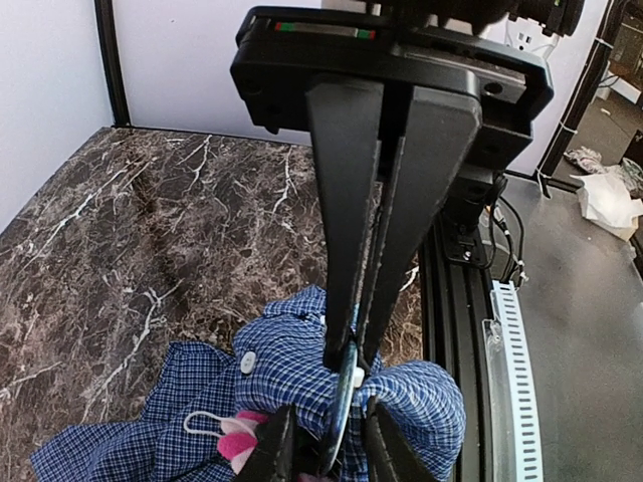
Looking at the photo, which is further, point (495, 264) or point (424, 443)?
point (495, 264)

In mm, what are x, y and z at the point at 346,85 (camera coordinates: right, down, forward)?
(8, -39, 82)

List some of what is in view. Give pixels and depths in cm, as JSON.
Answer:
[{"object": "thin pale-blue strip", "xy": [340, 417], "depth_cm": 8.1}]

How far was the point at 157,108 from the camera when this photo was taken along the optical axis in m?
0.72

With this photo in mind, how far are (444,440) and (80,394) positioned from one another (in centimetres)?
37.0

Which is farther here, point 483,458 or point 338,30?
point 483,458

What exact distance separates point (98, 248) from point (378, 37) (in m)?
0.50

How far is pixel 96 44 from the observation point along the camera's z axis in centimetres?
57.2

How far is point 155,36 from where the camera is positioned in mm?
593

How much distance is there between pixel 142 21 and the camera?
567 millimetres

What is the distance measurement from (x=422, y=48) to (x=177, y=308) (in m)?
0.40

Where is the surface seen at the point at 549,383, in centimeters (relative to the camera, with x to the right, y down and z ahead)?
(30.5, 18.8, 35.3)

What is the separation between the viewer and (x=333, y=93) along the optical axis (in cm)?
8.3

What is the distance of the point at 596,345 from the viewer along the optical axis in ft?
1.29

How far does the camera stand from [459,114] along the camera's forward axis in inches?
3.08

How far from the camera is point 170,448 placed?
25.4cm

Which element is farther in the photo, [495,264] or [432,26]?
[495,264]

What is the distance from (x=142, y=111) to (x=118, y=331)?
1.953ft
